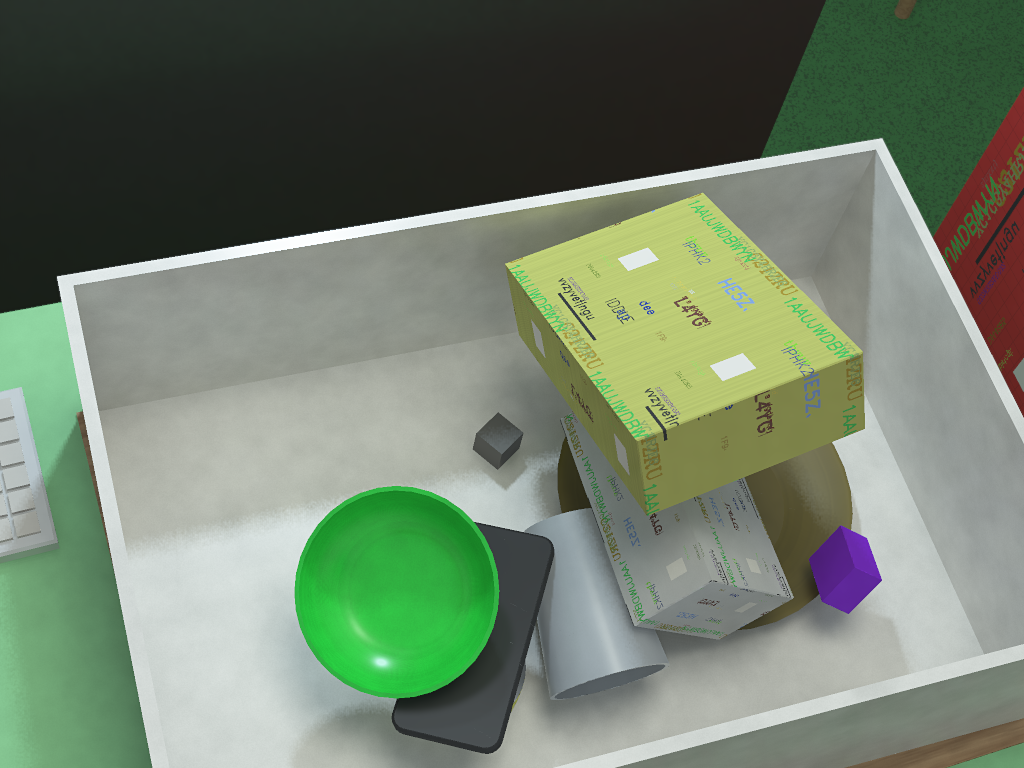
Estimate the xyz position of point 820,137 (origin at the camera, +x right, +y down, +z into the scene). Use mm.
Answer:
(514, -410, 2669)

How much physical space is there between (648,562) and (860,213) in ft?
1.144

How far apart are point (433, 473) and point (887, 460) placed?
35.4 centimetres

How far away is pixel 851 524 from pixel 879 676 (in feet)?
0.370

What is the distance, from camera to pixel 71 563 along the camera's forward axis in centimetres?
112.4

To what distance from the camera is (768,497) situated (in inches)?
47.67

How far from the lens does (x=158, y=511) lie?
3.760 feet

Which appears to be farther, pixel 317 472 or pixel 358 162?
pixel 358 162

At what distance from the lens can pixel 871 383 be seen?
1.260 meters

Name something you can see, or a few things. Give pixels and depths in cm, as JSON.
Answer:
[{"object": "bowl", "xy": [396, 592], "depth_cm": 105.1}, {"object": "cup", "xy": [588, 615], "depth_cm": 105.8}]

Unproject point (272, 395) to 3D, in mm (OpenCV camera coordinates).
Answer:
(-180, 9, 1205)

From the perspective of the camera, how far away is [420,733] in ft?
3.338

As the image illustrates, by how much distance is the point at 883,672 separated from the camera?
1.155m

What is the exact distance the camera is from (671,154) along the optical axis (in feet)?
5.269

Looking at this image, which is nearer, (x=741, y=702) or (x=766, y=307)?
(x=766, y=307)

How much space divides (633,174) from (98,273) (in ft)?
2.319

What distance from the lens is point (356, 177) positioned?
4.844 ft

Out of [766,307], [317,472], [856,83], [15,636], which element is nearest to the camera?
[766,307]
